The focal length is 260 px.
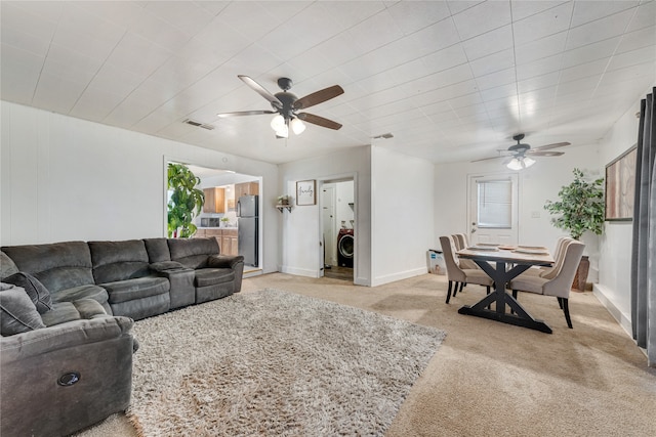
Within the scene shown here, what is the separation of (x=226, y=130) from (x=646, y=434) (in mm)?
4820

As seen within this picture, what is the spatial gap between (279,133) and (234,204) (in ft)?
17.6

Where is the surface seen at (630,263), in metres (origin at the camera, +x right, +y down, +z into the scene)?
(3.22, 0.48, 2.77)

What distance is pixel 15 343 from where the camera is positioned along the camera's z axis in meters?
1.28

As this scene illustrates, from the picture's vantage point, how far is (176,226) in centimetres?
474

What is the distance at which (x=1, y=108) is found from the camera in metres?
2.95

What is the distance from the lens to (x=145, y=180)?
4.12 metres

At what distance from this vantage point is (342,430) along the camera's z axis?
144cm

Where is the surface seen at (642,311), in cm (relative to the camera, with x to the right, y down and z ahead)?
(278, 83, 230)

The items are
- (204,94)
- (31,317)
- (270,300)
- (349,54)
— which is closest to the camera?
(31,317)

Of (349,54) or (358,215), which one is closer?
(349,54)

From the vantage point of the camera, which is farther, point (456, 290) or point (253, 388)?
point (456, 290)

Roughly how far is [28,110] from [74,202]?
1158 mm

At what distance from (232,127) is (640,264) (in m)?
4.75

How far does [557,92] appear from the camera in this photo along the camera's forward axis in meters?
2.71

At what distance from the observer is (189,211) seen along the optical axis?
4.82 m

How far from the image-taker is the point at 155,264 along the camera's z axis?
11.9 ft

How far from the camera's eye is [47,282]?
2.73 metres

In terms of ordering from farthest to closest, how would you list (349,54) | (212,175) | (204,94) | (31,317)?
(212,175) → (204,94) → (349,54) → (31,317)

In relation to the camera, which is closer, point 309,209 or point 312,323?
point 312,323

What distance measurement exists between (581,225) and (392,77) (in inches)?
163

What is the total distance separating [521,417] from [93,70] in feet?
13.9

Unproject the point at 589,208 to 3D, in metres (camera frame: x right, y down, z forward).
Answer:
(4.14, -0.16, 4.11)
